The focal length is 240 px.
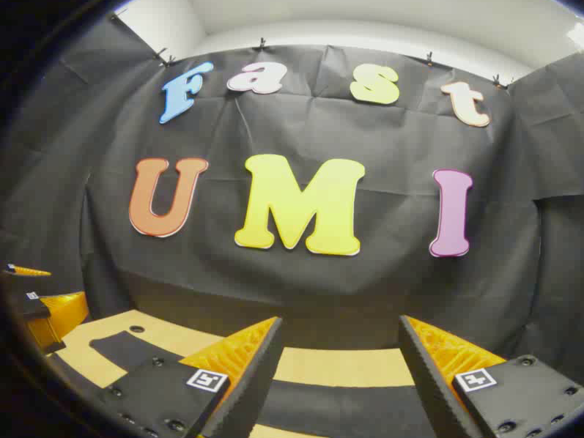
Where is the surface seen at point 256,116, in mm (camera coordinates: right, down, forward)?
(-131, -392, 748)

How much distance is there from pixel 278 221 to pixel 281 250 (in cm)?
9.5

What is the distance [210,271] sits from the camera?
724 mm

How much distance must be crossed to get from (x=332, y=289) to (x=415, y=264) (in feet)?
0.883

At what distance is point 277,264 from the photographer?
2.285ft

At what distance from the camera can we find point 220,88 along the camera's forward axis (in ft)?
2.547

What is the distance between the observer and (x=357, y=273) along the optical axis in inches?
26.20

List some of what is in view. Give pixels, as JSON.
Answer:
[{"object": "jeans", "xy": [347, 413]}]

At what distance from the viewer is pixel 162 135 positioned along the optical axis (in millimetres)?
737

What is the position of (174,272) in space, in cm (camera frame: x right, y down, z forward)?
(-39.6, 18.2, 71.0)

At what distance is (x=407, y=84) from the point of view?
0.708m

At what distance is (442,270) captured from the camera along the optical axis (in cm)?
63.6

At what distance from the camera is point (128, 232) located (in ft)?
2.255

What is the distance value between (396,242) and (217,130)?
722 mm

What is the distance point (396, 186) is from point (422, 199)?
97 mm
